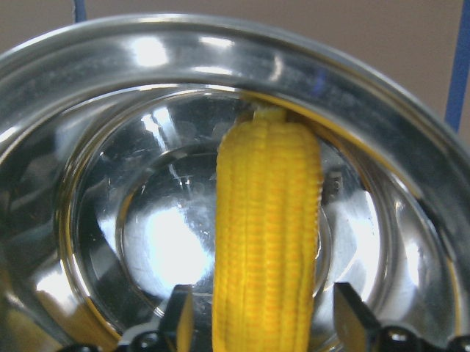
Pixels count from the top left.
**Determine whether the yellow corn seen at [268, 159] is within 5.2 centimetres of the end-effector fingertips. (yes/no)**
No

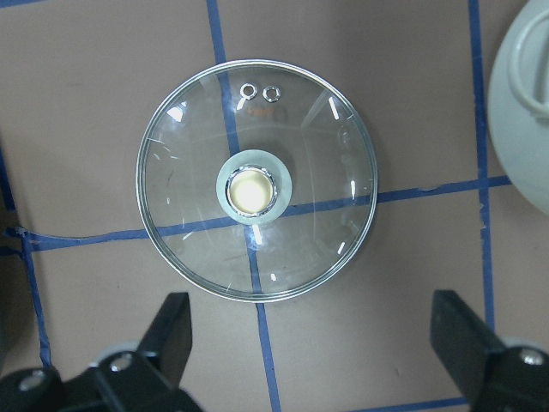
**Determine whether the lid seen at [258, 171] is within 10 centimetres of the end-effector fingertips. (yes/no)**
No

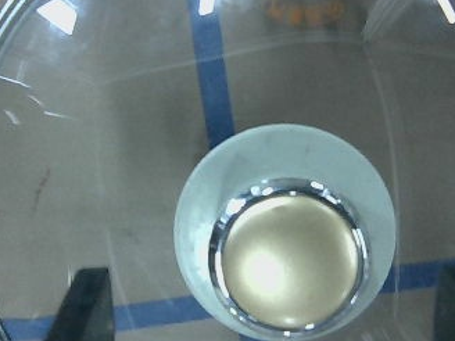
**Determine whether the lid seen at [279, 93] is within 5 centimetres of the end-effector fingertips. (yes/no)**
No

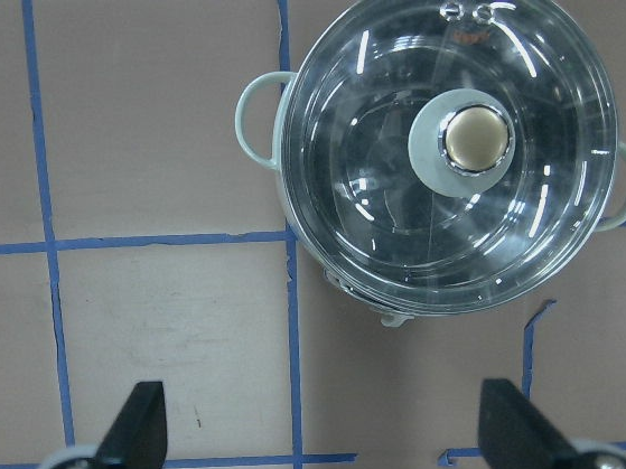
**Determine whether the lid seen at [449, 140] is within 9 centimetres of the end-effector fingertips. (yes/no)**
No

